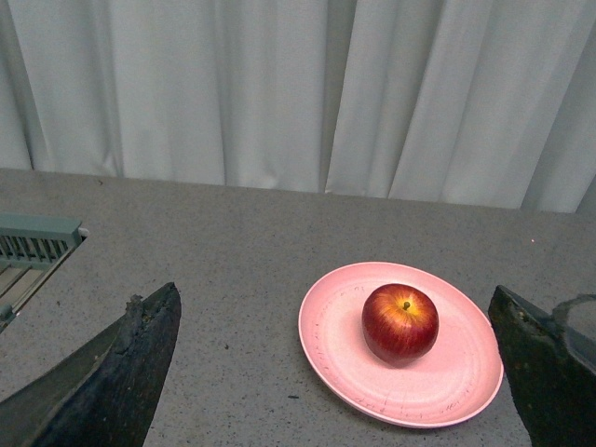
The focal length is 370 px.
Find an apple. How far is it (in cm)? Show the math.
Pixel: (400, 317)
Edges: (381, 286), (417, 357)
Span in pixels = √((417 - 381)² + (357 - 286)²) = 80 px
True span ≈ 8.0 cm
Depth = focal length × true span / span in pixels = 370 × 8.0 / 80 = 37.0 cm
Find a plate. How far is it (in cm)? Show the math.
Pixel: (443, 388)
Edges: (305, 297), (495, 392)
Span in pixels = √((495 - 305)² + (392 - 297)²) = 212 px
True span ≈ 22.0 cm
Depth = focal length × true span / span in pixels = 370 × 22.0 / 212 = 38.4 cm
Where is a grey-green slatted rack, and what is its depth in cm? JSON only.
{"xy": [35, 242], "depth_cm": 58.2}
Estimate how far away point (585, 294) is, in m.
0.535
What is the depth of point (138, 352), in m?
0.077
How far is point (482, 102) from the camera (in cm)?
62.9
